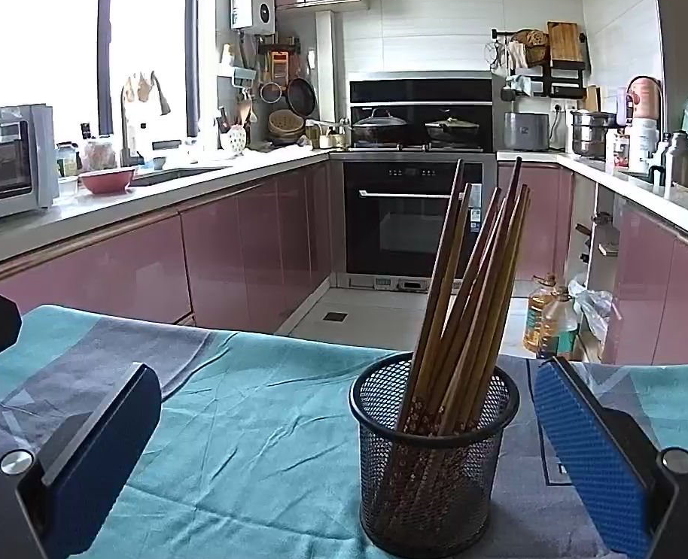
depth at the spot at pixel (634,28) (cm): 152
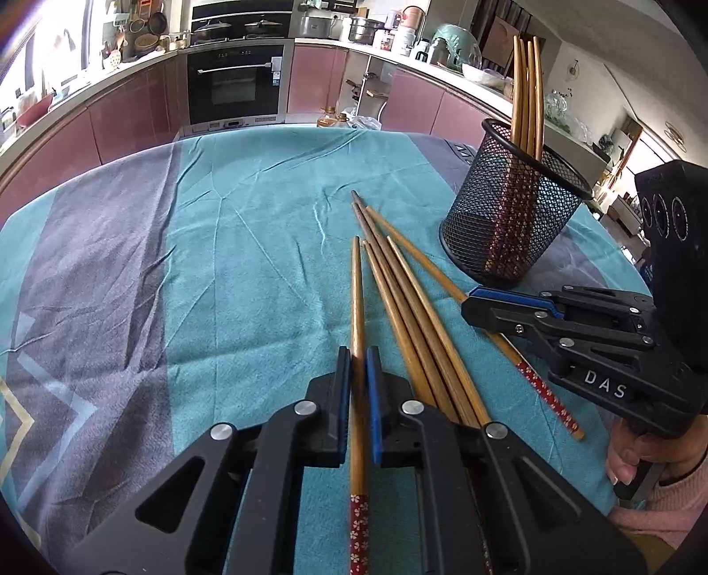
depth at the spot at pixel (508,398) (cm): 13
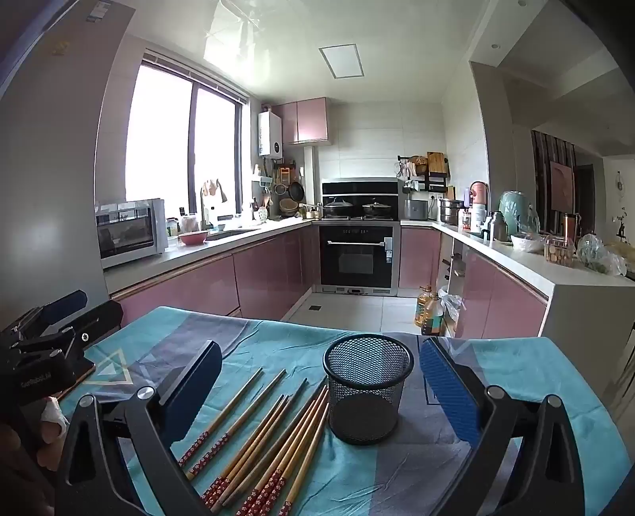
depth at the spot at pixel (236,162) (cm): 224
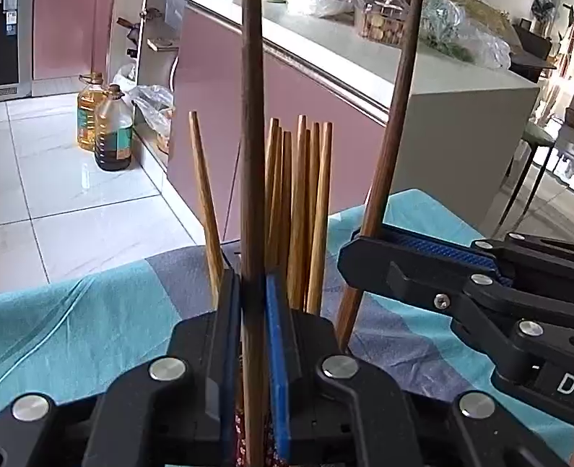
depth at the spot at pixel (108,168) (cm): 170
